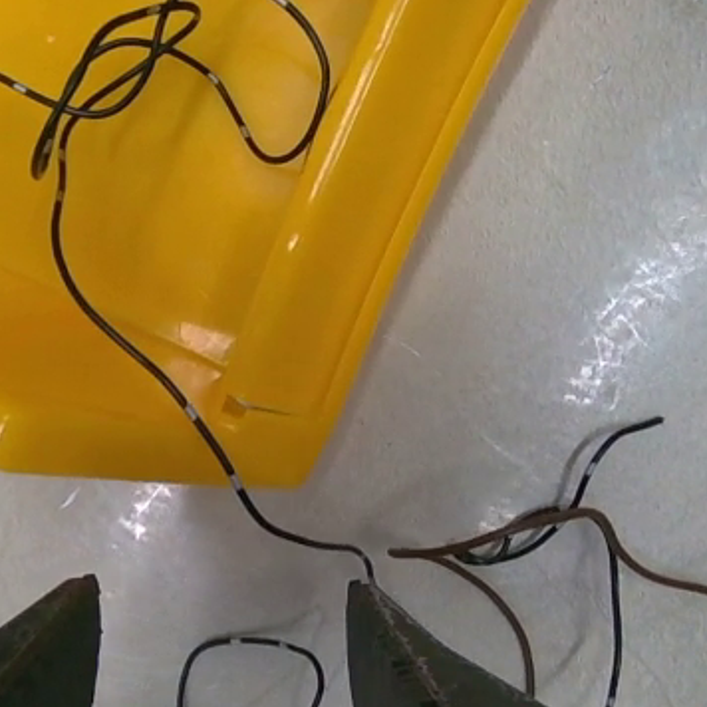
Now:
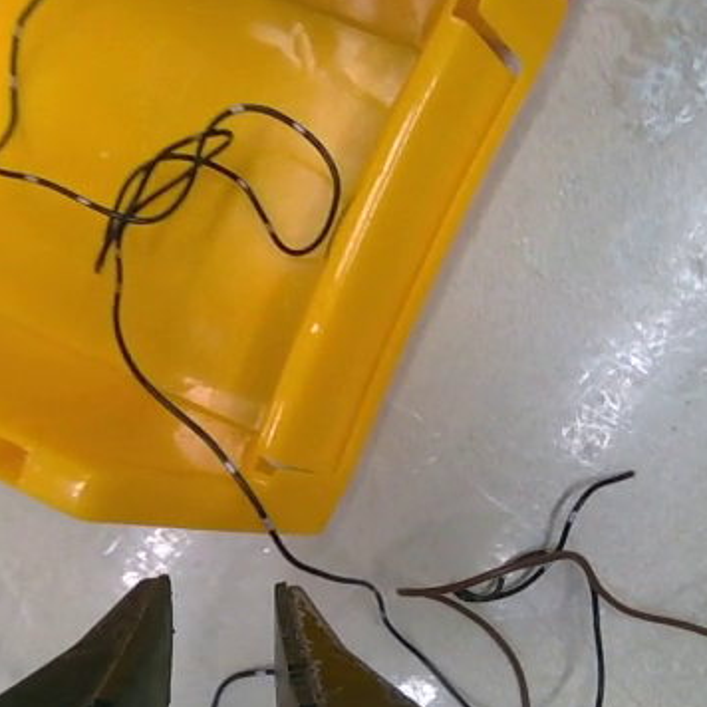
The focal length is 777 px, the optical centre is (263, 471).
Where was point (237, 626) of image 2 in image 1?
[207, 590]
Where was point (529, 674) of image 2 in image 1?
[535, 644]
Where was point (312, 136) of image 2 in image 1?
[296, 9]
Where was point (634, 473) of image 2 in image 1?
[662, 420]
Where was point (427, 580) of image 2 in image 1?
[423, 541]
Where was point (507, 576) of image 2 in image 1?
[514, 537]
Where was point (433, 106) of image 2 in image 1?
out of view
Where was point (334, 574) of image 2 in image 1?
[314, 540]
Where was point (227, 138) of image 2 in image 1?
[193, 15]
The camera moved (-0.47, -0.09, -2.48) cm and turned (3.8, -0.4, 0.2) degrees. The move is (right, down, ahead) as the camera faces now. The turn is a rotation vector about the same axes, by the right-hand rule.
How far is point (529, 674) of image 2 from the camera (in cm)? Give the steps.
Match in image 1: (535, 644)
Lens distortion: small
With the camera's turn undone = (535, 644) rotated by (-3.8, 0.4, -0.2) degrees = (547, 699)
Shift in y = 699 - 674 = 25 px
Pixels from centre = 699 - 471 = 228 px
Depth = (focal length * move down - pixels from centre * move ahead) / shift = (777 * (-0.09) - 228 * (-2.48)) / 25 = (-69.93 - (-565.44)) / 25 = 495.51 / 25 = 19.8 cm
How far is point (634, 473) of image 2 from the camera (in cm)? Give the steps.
Match in image 1: (662, 420)
Lens distortion: small
With the camera's turn undone = (662, 420) rotated by (-3.8, 0.4, -0.2) degrees = (668, 470)
Shift in x = 668 - 634 = 34 px
Pixels from centre = 668 - 263 = 405 px
Depth = (focal length * move right - pixels from centre * move ahead) / shift = (777 * (-0.47) - 405 * (-2.48)) / 34 = (-365.19 - (-1004.4)) / 34 = 639.21 / 34 = 18.8 cm
